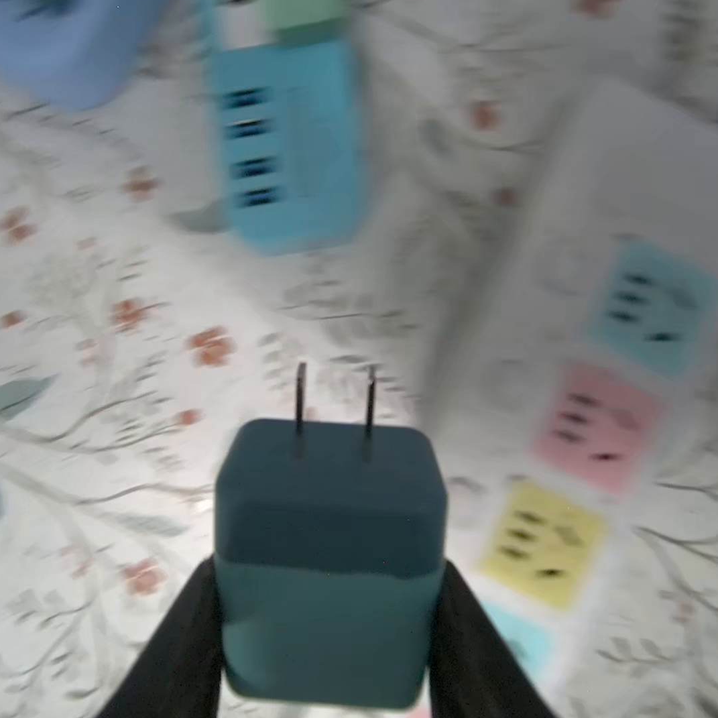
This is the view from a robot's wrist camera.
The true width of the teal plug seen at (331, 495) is 3.9 cm.
